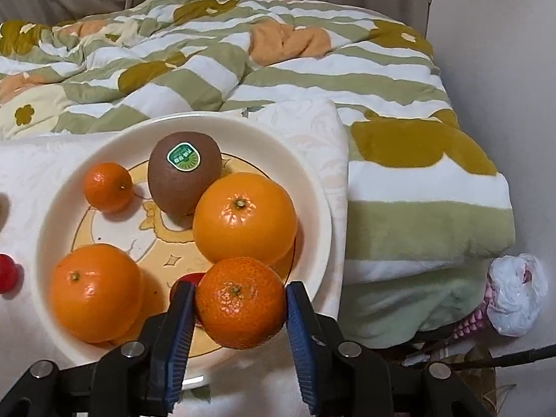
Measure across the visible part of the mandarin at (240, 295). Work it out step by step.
Actual size ~ 3.5 cm
Endpoints: (240, 257), (240, 350)
Size in pixels = 350 - 257 = 93 px
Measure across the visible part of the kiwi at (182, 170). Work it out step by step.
Actual size ~ 5.9 cm
Endpoints: (159, 208), (204, 134)
Size in pixels = sqrt((204 - 159)**2 + (208 - 134)**2) = 87 px
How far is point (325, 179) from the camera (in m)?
0.21
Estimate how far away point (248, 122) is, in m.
0.22
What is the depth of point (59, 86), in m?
0.67
